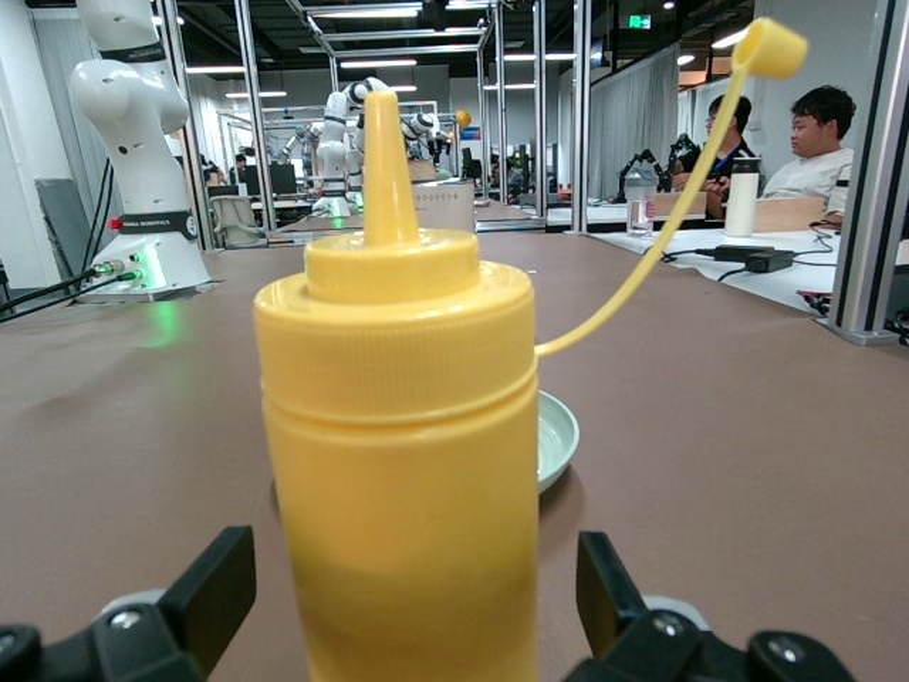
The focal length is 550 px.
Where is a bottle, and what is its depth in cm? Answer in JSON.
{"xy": [399, 361], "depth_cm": 9.6}
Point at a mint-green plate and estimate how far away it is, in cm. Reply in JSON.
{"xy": [560, 432], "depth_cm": 37.6}
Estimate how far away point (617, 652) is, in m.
0.095
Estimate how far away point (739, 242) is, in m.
1.439
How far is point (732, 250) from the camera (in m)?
1.124
